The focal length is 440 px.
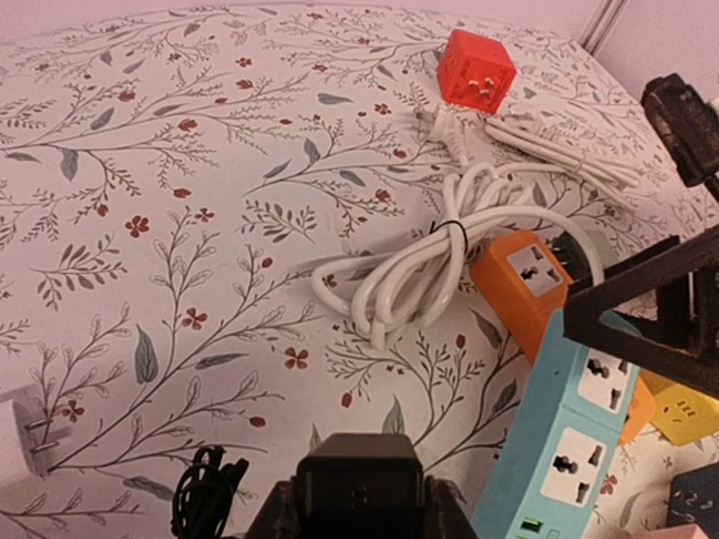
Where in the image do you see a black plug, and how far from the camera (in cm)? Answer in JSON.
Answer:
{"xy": [363, 481], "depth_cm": 8.0}

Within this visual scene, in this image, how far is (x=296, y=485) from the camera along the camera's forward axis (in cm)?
8.2

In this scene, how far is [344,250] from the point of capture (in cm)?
28.6

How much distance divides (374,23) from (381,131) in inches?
8.82

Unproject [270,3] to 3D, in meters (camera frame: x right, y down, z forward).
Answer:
(-0.109, -0.329, 0.467)

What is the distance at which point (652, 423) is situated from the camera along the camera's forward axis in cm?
25.9

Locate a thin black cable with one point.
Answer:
(202, 517)

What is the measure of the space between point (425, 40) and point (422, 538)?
0.534m

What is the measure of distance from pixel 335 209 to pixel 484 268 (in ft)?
0.358

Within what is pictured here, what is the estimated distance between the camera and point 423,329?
0.266 m

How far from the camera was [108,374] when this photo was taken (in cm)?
20.6

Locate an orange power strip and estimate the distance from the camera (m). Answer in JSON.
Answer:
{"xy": [530, 278], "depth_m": 0.269}

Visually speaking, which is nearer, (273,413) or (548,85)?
(273,413)

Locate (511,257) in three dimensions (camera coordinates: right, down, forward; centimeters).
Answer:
(9.8, -0.8, 27.3)

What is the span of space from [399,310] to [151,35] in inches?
15.40

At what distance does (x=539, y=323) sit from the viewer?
0.833ft

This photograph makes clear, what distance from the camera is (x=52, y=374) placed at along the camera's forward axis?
0.197 meters

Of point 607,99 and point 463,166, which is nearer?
point 463,166

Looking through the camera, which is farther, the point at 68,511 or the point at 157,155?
the point at 157,155

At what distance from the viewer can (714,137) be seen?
0.146 m
